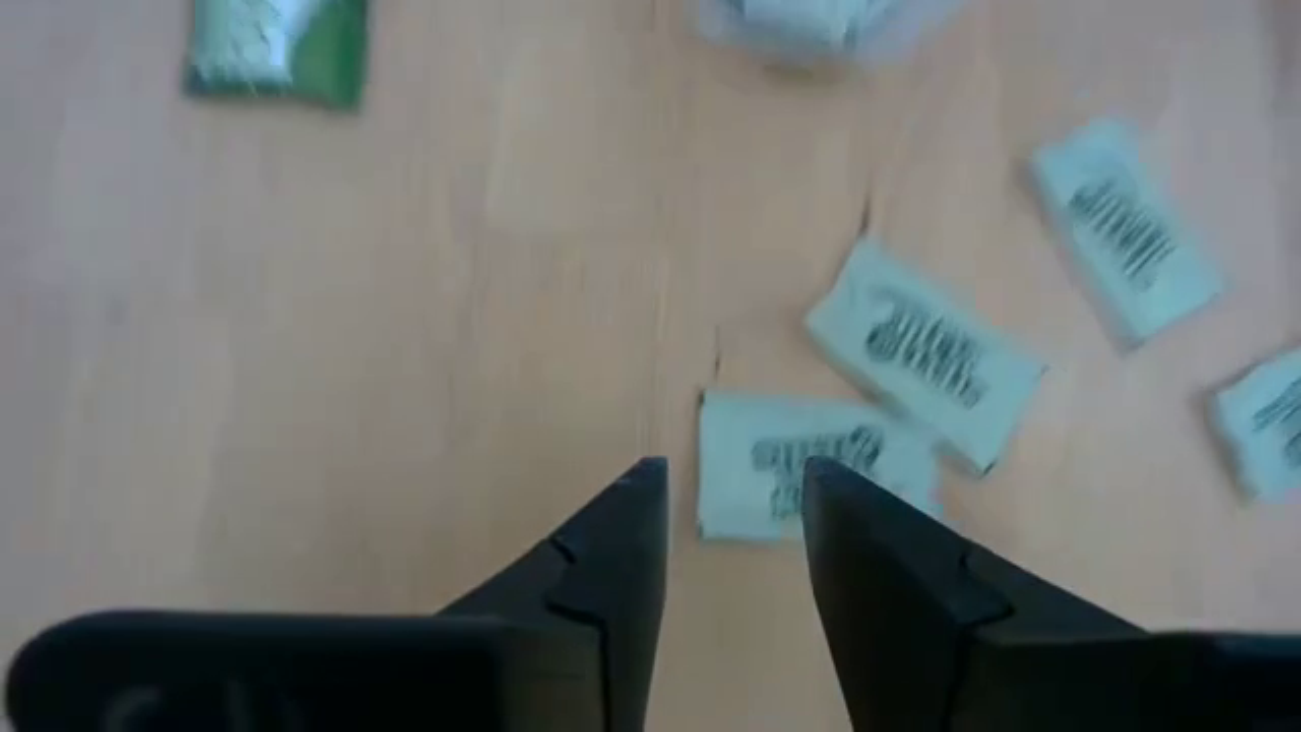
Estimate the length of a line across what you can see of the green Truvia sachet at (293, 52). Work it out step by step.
Physical span ≈ 3.9 cm
Opposite edges: (189, 48), (365, 55)
Span in pixels = √((365 − 189)² + (55 − 48)²) = 176 px
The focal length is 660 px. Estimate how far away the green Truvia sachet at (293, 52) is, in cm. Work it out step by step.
Distance = focal length × physical span / span in pixels = 660 × 3.9 / 176 = 14.6 cm
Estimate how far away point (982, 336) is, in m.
0.17
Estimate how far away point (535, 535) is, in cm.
14.5
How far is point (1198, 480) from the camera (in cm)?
17.6
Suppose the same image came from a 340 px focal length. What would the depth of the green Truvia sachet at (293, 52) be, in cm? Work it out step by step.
Distance = focal length × physical span / span in pixels = 340 × 3.9 / 176 = 7.5 cm
